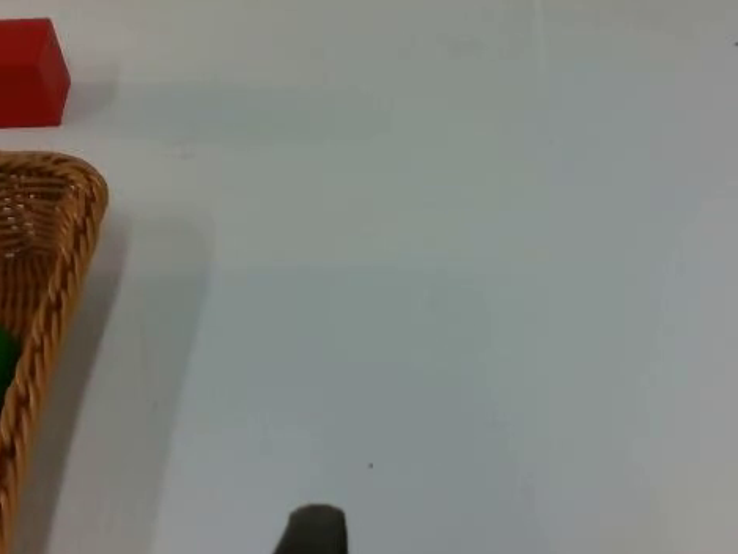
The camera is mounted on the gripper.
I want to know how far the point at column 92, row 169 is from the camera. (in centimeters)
49.3cm
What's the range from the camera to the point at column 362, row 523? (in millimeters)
426mm
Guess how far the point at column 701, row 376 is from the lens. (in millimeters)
478mm
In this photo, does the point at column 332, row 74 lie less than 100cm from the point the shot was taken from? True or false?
true
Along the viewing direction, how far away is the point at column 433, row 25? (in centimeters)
68.8cm
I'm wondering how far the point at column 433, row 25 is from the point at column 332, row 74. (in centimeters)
8.9cm
